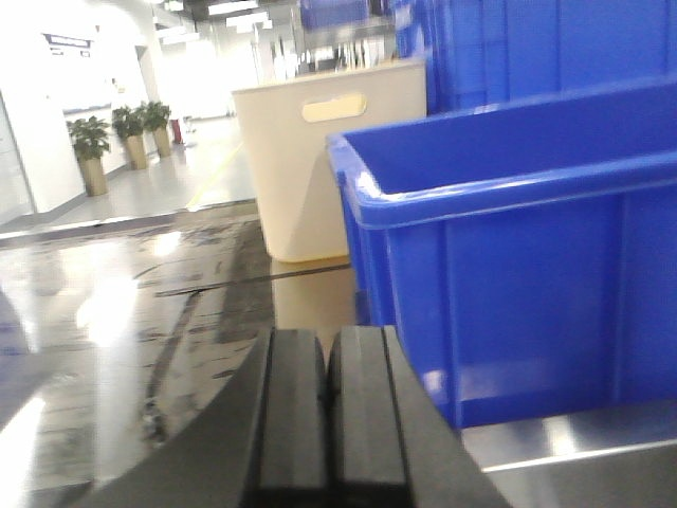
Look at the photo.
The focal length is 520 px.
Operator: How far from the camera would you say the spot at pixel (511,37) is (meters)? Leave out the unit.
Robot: 0.621
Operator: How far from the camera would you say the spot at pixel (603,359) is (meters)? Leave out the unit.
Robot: 0.319
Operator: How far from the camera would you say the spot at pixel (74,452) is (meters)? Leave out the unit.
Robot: 0.382
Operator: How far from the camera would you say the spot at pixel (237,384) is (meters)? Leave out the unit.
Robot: 0.091
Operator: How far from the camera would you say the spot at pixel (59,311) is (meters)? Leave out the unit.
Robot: 0.648
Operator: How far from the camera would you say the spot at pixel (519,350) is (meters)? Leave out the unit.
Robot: 0.317
